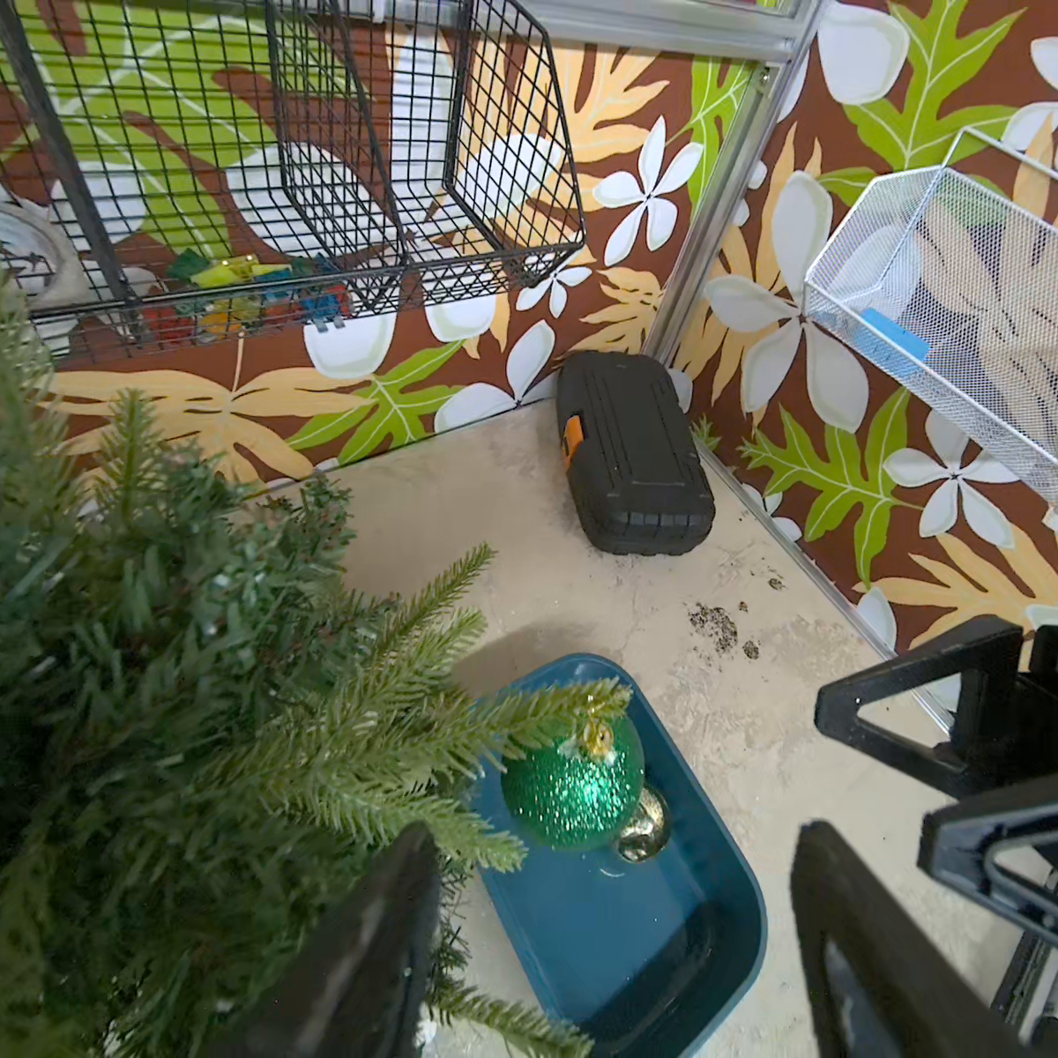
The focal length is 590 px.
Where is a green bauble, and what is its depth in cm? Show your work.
Location: (572, 787)
Endpoints: (519, 819), (643, 761)
Apparent size = √((643 - 519)² + (819 - 761)²) = 137 px
Real size ≈ 5.0 cm
Depth = focal length × real size / apparent size = 590 × 5.0 / 137 = 21.5 cm
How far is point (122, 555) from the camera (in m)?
0.15
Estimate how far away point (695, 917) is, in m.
0.46
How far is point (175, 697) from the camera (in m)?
0.13
